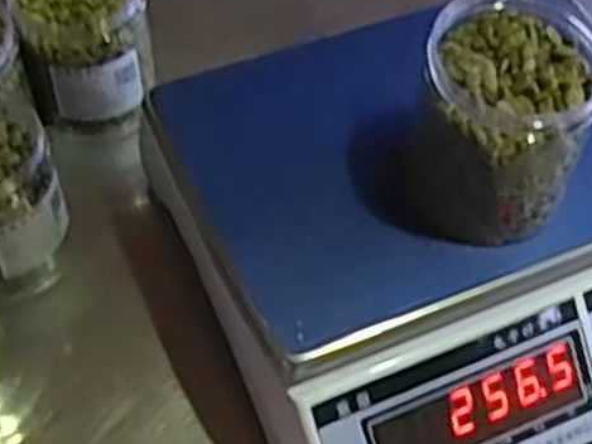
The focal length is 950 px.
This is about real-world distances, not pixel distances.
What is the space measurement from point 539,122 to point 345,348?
14.2cm

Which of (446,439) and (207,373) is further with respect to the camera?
(207,373)

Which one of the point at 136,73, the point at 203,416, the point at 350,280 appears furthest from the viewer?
the point at 136,73

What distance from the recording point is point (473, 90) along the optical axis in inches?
16.79

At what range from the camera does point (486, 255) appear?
480 millimetres

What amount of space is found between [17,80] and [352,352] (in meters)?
0.281

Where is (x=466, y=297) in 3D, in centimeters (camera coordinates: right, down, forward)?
(8.7, 3.8, 47.7)

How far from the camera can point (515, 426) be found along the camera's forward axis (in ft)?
1.621

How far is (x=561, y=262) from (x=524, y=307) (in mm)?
31

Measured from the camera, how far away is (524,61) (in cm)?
44.6

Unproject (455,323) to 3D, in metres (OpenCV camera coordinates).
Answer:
(0.081, 0.052, 0.478)

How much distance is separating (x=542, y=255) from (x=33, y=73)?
0.355 metres

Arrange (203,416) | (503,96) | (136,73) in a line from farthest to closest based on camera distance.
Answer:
1. (136,73)
2. (203,416)
3. (503,96)

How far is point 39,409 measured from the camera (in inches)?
22.06

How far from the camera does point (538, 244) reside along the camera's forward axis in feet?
1.590

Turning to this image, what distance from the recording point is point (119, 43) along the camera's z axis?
1.986ft

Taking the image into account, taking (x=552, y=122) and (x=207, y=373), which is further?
(x=207, y=373)

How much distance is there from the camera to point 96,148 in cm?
67.0

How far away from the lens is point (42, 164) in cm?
54.0

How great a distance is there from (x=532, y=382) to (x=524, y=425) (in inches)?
0.90

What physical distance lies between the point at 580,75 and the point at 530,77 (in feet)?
0.089

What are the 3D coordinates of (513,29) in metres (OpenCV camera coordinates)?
(0.105, -0.093, 0.451)

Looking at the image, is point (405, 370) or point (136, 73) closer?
point (405, 370)
